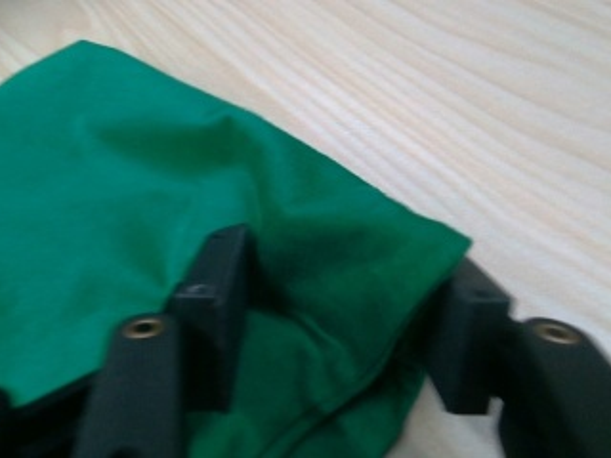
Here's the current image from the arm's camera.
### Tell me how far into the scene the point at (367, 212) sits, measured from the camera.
Roughly 0.091 m from the viewpoint.

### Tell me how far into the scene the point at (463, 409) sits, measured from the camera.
Roughly 0.074 m from the viewpoint.

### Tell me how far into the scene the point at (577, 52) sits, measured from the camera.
Roughly 0.161 m from the viewpoint.

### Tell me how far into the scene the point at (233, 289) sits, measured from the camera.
Roughly 0.076 m from the viewpoint.

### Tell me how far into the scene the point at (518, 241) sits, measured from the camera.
Roughly 0.120 m from the viewpoint.

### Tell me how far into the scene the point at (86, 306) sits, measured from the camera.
Roughly 0.095 m from the viewpoint.

